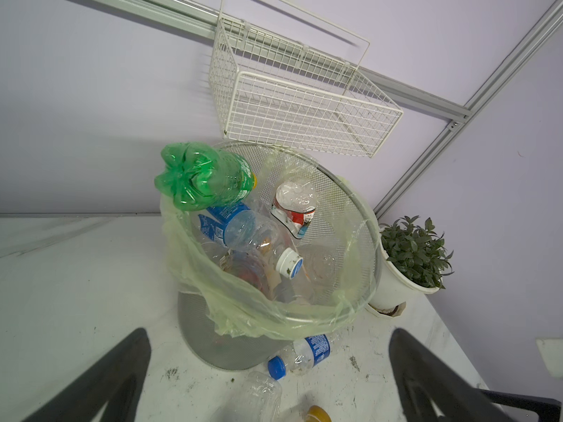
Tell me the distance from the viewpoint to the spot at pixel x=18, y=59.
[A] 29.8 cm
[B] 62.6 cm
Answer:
[A]
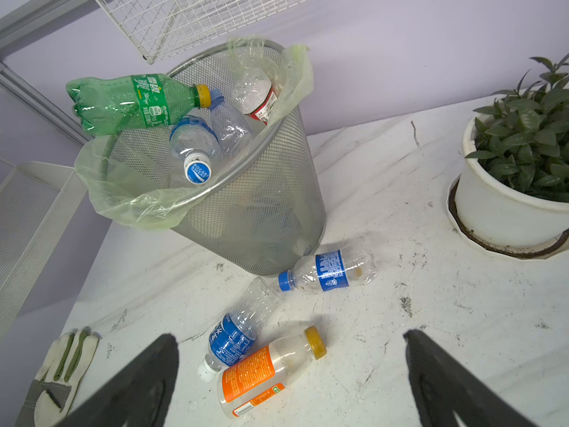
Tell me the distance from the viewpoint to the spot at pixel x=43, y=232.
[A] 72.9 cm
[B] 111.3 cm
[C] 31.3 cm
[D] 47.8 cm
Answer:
[D]
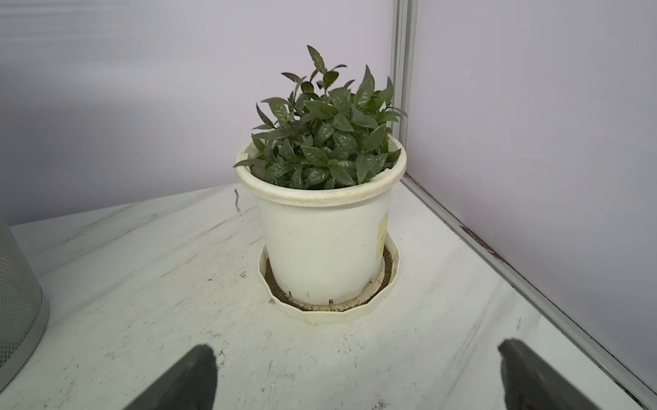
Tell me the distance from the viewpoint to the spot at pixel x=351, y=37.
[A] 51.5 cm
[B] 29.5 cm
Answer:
[A]
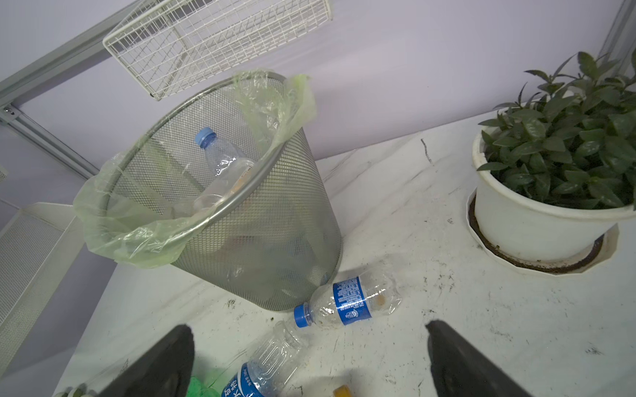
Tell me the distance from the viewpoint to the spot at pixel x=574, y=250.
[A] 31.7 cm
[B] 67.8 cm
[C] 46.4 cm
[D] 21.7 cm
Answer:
[A]
